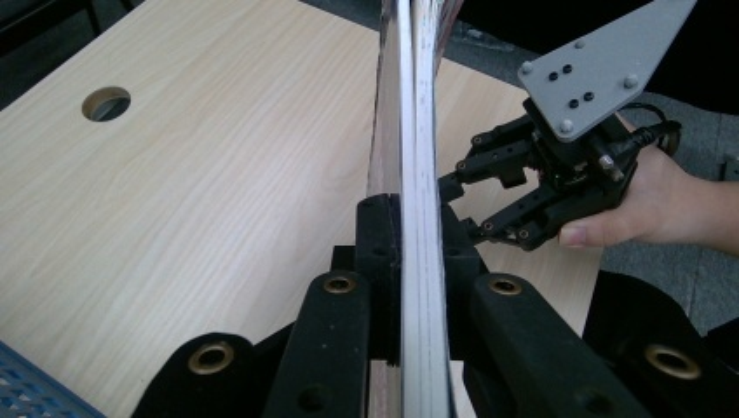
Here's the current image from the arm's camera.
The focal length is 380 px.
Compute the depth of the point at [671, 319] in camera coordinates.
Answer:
369 millimeters
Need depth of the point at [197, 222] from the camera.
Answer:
346 millimeters
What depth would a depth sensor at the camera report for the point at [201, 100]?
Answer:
411 millimeters
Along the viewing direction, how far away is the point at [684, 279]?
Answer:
1073 millimeters
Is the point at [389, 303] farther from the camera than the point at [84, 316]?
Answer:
nope
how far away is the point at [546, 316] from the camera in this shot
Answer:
64 millimeters
